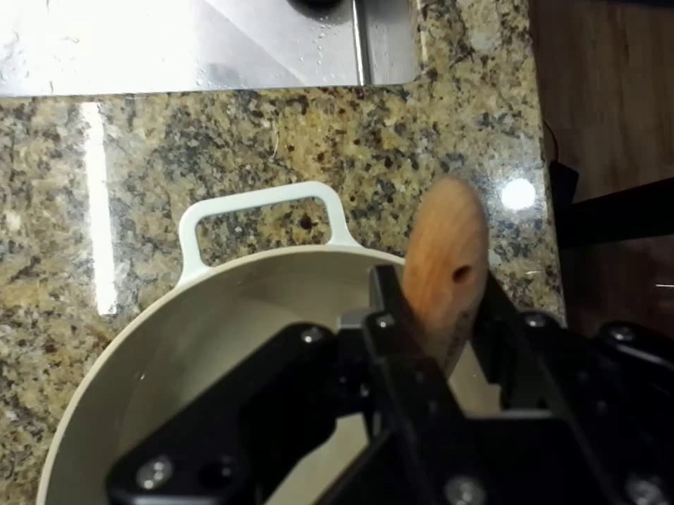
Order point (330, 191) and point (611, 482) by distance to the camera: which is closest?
point (611, 482)

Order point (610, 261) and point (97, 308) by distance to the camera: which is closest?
point (97, 308)

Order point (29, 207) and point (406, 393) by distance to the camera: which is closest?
point (406, 393)

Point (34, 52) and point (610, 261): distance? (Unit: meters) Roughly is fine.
1.34

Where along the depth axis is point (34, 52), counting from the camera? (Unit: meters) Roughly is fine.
0.48

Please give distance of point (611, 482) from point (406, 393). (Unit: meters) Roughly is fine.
0.03

